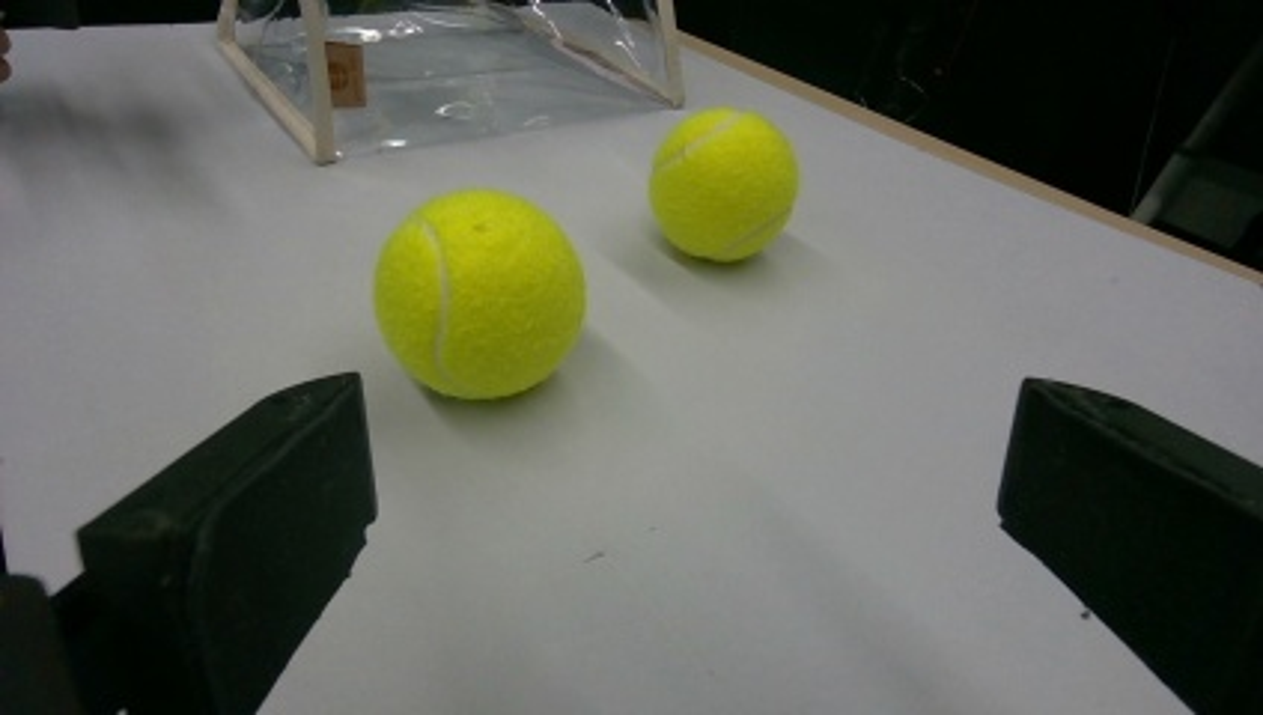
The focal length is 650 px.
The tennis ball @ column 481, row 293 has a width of 6.1 cm.
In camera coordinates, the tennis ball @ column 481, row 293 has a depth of 17.8 cm.
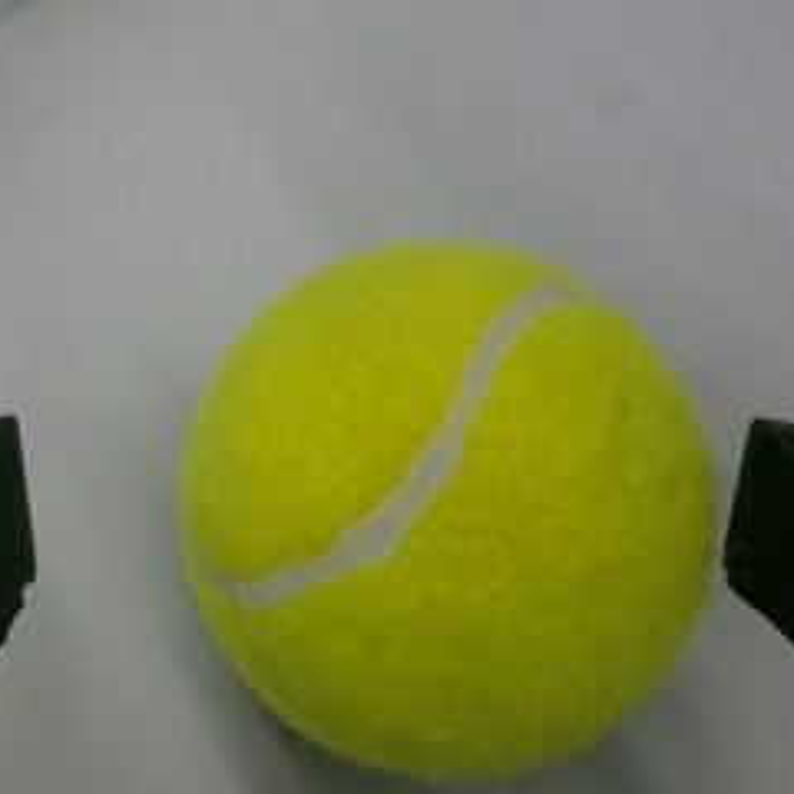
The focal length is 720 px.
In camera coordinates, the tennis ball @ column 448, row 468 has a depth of 6.6 cm.
